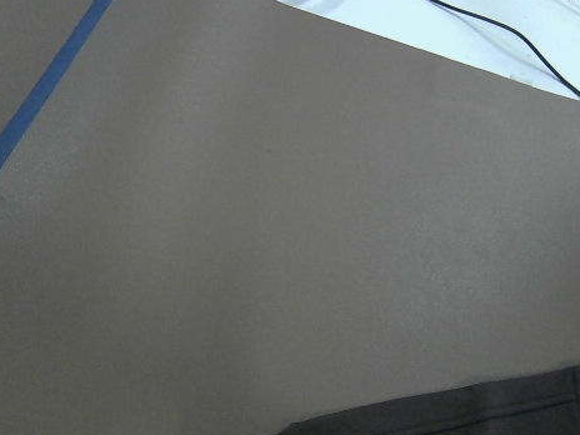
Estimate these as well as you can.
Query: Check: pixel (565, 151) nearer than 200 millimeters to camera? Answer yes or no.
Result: No
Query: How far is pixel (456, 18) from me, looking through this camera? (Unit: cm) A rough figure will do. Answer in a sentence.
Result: Pixel (456, 18) appears at a camera distance of 57 centimeters.
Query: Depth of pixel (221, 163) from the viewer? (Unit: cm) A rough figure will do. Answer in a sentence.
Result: From where the picture was taken, pixel (221, 163) is about 29 centimeters away.
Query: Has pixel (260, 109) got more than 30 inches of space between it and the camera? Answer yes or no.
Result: No
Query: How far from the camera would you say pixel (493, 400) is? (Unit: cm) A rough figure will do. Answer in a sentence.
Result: Looking through the camera, pixel (493, 400) is about 26 centimeters away.
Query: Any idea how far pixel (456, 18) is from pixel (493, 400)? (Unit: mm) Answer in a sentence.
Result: The vector from pixel (456, 18) to pixel (493, 400) has a length of 420 millimeters.
